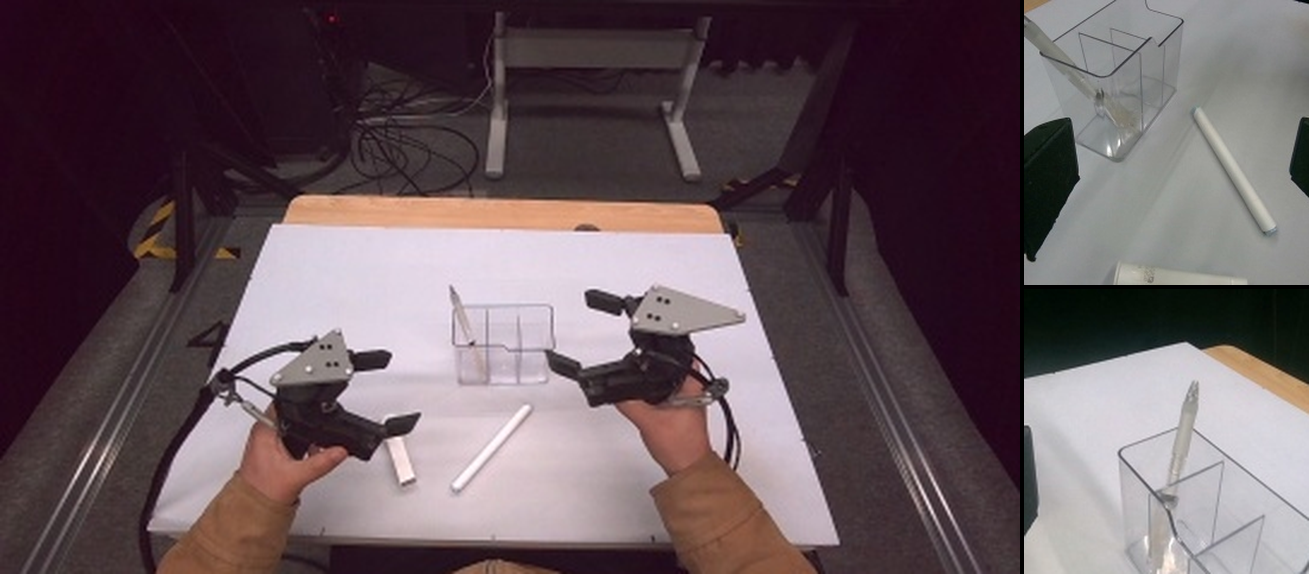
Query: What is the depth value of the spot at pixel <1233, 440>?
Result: Roughly 442 mm
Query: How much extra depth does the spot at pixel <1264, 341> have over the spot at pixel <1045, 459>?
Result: Roughly 1139 mm
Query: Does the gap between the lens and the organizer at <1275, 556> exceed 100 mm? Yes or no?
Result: Yes
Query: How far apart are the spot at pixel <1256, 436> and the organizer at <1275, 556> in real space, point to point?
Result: Roughly 224 mm
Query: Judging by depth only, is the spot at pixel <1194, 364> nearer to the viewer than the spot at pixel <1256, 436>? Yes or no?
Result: No
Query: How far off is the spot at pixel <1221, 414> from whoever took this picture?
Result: Roughly 488 mm
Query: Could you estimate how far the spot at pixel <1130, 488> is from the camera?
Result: Roughly 252 mm
